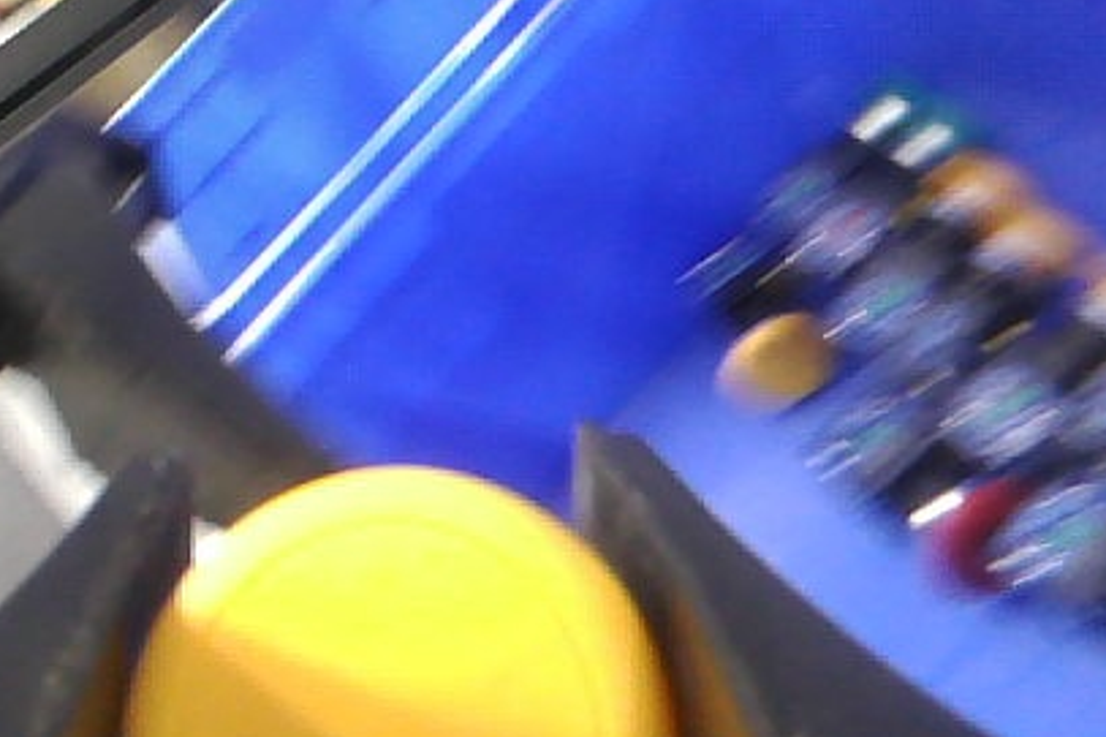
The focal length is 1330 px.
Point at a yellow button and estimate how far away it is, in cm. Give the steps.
Pixel: (400, 673)
Edges: (142, 664), (658, 664)
Size in pixels = 658 - 142 = 516 px
Actual size ≈ 3.4 cm
Depth = focal length · actual size / size in pixels = 1330 · 3.4 / 516 = 8.8 cm
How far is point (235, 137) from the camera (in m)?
0.962
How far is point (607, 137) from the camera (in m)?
0.581
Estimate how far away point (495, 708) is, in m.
0.085
